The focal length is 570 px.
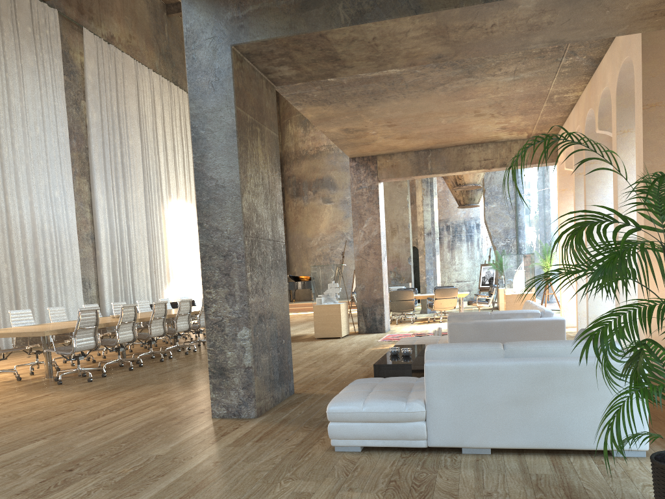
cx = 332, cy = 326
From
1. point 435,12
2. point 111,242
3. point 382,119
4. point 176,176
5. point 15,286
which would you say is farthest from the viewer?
point 176,176

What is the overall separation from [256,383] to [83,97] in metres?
14.4

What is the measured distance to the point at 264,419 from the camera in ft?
16.7

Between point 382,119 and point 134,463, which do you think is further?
point 382,119

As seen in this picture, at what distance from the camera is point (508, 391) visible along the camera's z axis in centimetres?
368

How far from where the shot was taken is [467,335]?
6924 millimetres

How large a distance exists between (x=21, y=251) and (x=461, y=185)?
1157cm

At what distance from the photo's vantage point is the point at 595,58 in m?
7.30

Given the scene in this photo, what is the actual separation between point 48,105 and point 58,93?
663mm

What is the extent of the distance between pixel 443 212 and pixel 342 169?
5053 mm

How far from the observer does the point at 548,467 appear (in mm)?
3451

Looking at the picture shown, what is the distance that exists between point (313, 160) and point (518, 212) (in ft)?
30.9

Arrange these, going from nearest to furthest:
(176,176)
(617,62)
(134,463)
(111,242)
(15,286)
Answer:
(134,463), (617,62), (15,286), (111,242), (176,176)

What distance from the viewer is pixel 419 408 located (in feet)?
12.6

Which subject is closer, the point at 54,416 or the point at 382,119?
the point at 54,416

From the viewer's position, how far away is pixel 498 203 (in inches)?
704

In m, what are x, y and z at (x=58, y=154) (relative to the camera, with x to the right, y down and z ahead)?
(-7.12, -4.45, 14.80)

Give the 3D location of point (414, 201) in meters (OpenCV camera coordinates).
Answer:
(3.69, -5.66, 25.85)

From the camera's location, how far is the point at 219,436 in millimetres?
4609

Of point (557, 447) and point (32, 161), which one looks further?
point (32, 161)

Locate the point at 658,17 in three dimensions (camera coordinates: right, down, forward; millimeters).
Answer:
(2758, -2614, 4833)

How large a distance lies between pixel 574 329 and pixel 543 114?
4.10m

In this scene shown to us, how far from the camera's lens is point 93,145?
16240 mm
